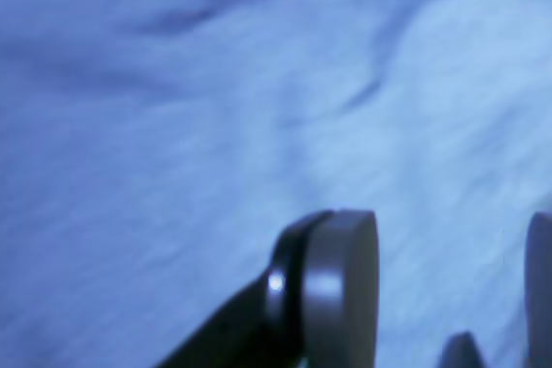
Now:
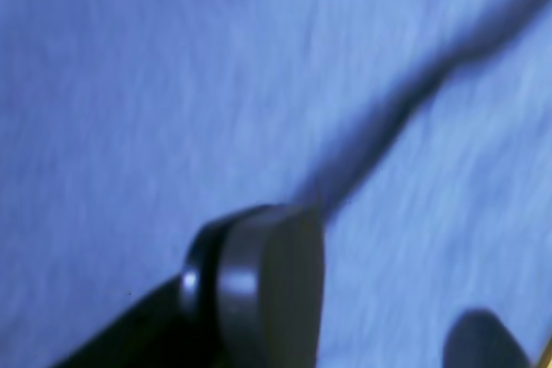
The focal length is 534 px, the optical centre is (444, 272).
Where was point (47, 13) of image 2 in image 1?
[9, 119]
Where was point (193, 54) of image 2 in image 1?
[175, 207]
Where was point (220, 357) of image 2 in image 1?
on the gripper
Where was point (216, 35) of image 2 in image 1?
[204, 193]
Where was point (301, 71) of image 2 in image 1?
hidden
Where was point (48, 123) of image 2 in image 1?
out of view
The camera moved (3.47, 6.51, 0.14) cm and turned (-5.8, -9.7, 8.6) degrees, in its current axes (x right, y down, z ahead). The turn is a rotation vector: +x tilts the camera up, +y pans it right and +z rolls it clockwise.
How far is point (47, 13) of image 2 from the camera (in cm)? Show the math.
Match in image 1: (9, 119)
Lens distortion: small
Corrected for the turn = (9, 119) rotated by (5.8, 9.7, -8.6) degrees = (114, 136)
Shift in y = 136 - 13 = 123 px
Pixels from centre = 136 - 272 = -136 px
Depth = (focal length · move down - pixels from centre · move ahead) / shift = (534 · 6.51 - (-136) · 0.14) / 123 = (3476.34 - (-19.04)) / 123 = 3495.38 / 123 = 28.4 cm
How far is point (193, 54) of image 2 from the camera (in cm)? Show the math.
Match in image 1: (175, 207)
Lens distortion: small
Corrected for the turn = (175, 207) rotated by (5.8, 9.7, -8.6) degrees = (267, 190)
Shift in y = 190 - 54 = 136 px
Pixels from centre = 190 - 272 = -82 px
Depth = (focal length · move down - pixels from centre · move ahead) / shift = (534 · 6.51 - (-82) · 0.14) / 136 = (3476.34 - (-11.48)) / 136 = 3487.82 / 136 = 25.6 cm
